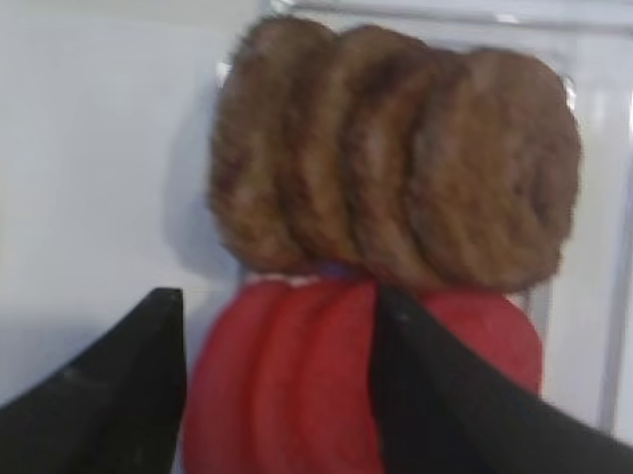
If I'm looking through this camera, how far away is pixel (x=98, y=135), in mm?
269
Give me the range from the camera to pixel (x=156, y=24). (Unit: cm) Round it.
27
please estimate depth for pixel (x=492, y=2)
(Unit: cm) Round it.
26
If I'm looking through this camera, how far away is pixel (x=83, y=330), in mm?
271
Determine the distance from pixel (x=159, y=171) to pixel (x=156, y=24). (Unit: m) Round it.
0.06
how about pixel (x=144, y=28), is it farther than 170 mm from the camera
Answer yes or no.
yes
